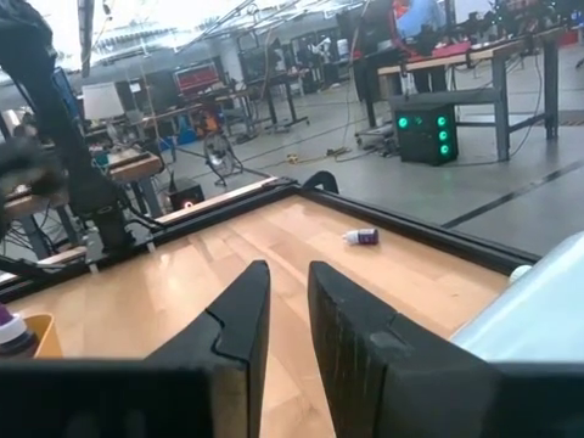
depth reading for the glossy grey floor @ 548,145 (inches) = 132.6
camera proximity pixel 411,198 vs pixel 459,291 = pixel 459,291
pixel 60,265 to the glossy grey floor @ 548,145 dist (inches) = 146.3
proximity winner pixel 442,256 vs pixel 302,111 = pixel 442,256
pixel 60,265 camera distance (inches) = 26.9
